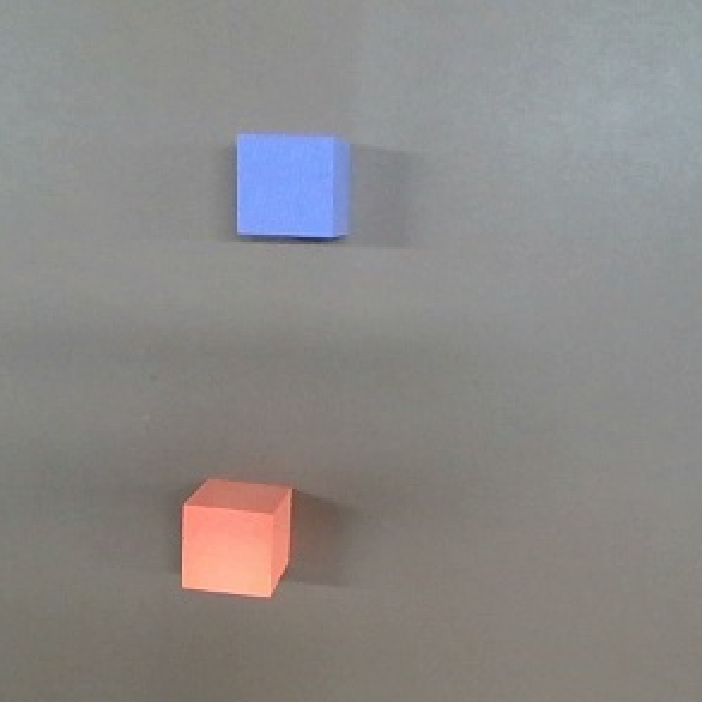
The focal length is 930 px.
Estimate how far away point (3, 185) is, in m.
0.645
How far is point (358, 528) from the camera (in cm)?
67.4
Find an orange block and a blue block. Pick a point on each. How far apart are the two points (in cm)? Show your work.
Orange block: at (233, 518), depth ≈ 61.6 cm
Blue block: at (291, 178), depth ≈ 56.3 cm
Difference in the image plane ≈ 21.7 cm
Depth difference = 61.6 − 56.3 = 5.3 cm
Straight-line distance = √(difference in the image plane² + depth difference²) = √(21.7² + 5.3²) = 22.3 cm
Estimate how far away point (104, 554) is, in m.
0.702
